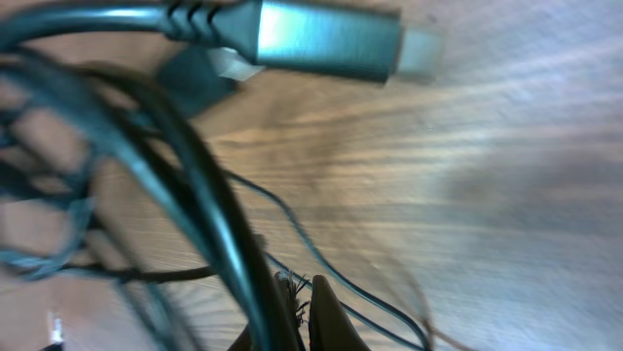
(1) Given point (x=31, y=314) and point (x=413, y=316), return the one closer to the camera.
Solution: Point (x=413, y=316)
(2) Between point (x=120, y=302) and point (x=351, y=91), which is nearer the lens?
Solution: Point (x=351, y=91)
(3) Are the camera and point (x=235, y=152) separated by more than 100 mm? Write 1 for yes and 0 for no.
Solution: 1
